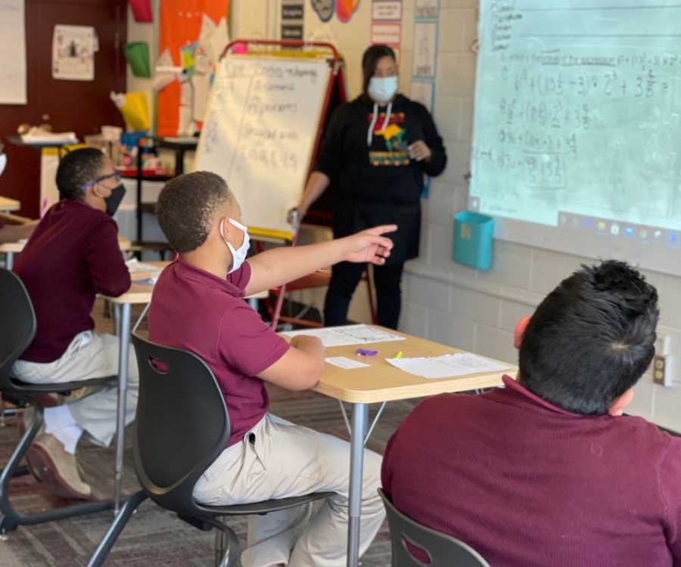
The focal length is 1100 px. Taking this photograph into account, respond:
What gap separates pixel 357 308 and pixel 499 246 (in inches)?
49.9

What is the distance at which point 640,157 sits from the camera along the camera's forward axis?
416 centimetres

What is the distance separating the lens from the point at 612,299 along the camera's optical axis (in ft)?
4.97

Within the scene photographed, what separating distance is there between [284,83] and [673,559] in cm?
467

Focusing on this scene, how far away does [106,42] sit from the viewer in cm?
845

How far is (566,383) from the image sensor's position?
1.51m

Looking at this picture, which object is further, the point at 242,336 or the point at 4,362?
the point at 4,362

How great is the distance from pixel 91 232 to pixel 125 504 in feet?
3.61

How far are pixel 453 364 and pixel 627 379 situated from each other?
1.14 m

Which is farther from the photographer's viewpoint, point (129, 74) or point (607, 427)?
point (129, 74)

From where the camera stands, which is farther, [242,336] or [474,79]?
[474,79]

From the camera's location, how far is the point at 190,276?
2.45 metres

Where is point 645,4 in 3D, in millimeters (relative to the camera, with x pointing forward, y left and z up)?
(4086, -1139, 1043)

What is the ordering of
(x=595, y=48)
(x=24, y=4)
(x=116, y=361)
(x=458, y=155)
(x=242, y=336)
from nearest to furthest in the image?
(x=242, y=336) → (x=116, y=361) → (x=595, y=48) → (x=458, y=155) → (x=24, y=4)

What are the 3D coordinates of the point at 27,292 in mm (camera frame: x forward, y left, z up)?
(3287, 939, -26)

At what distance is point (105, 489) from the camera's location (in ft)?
12.4

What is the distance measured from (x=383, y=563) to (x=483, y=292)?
6.68ft

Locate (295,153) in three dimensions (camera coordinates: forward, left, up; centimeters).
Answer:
(571, 23, 68)

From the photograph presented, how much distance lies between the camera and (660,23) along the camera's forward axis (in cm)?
404

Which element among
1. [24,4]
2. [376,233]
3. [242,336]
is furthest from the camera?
[24,4]

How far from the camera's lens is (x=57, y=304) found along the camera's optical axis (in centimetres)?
346

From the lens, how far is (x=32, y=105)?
8180mm

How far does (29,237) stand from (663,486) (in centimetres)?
282
